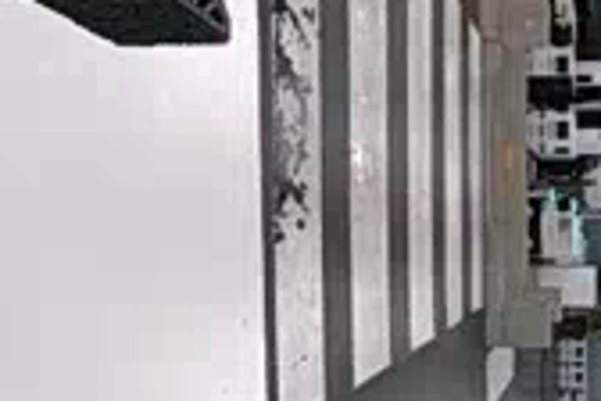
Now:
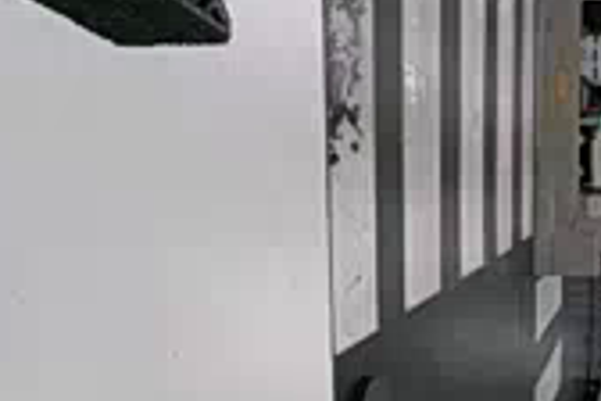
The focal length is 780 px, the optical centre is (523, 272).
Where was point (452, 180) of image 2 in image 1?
[401, 254]
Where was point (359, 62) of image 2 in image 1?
[306, 141]
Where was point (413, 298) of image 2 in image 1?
[361, 374]
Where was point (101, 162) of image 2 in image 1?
[23, 264]
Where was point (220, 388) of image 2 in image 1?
out of view
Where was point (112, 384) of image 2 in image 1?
out of view
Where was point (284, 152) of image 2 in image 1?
[218, 243]
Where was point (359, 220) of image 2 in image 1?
[305, 297]
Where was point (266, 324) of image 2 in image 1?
out of view
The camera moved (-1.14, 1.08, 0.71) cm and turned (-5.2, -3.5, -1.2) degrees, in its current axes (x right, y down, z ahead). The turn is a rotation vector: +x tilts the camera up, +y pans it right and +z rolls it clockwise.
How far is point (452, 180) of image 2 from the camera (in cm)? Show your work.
In image 1: (401, 254)
Lens distortion: small
Without the rotation = (401, 254) rotated by (5.2, 3.5, 1.2) degrees = (450, 181)
Shift in x = 450 − 452 = -2 px, too small to triangulate
Estimated depth ≈ 393.4 cm
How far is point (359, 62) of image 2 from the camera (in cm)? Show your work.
In image 1: (306, 141)
Lens distortion: small
Without the rotation = (306, 141) rotated by (5.2, 3.5, 1.2) degrees = (356, 65)
Shift in x = 356 − 359 = -3 px, too small to triangulate
Estimated depth ≈ 265.6 cm
